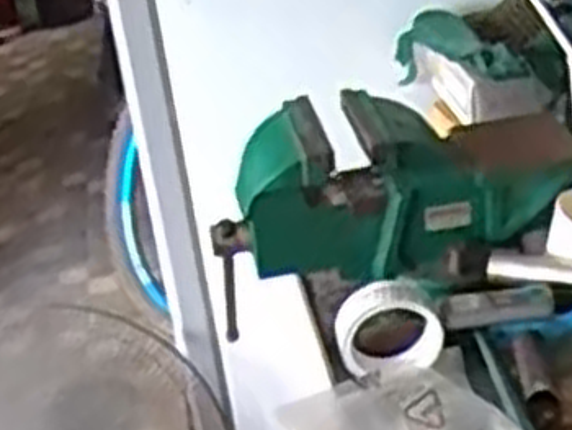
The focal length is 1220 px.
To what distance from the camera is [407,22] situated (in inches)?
65.49

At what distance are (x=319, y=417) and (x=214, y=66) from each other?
2.668 feet

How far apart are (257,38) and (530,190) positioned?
641 mm

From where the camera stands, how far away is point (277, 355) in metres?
1.940

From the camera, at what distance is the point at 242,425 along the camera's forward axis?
1961 millimetres

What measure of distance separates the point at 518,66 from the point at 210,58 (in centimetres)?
50.2

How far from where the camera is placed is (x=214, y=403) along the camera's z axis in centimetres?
193.5

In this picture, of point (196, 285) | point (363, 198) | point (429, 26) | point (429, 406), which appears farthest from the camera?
point (196, 285)

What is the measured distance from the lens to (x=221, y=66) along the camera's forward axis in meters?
1.746

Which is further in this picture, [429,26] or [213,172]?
[213,172]

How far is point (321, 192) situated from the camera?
3.789ft

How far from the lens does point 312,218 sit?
3.867 ft

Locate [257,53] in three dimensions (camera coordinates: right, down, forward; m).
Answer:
(-0.041, -0.230, 1.729)

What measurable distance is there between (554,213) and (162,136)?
0.813m

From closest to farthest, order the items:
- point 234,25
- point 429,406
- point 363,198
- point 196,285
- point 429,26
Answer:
point 429,406 → point 363,198 → point 429,26 → point 234,25 → point 196,285

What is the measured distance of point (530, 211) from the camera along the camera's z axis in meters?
1.198

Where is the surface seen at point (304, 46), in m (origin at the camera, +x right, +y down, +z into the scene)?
(0.026, -0.237, 1.712)

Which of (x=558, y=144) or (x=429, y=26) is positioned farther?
(x=429, y=26)

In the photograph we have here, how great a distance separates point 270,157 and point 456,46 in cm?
42.0

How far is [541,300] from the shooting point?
44.48 inches

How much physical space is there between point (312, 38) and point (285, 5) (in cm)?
6.4

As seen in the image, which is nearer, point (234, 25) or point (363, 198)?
point (363, 198)

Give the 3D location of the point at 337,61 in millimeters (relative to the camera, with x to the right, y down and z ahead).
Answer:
(73, -218, 1726)
